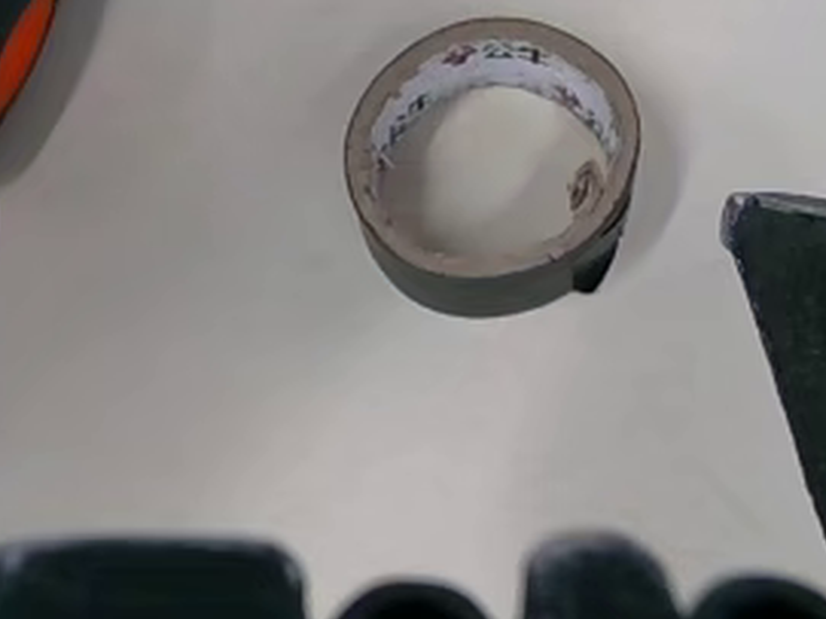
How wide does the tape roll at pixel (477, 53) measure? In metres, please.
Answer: My estimate is 0.05 metres.
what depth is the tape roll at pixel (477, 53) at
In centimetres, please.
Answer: It's 22 centimetres away.
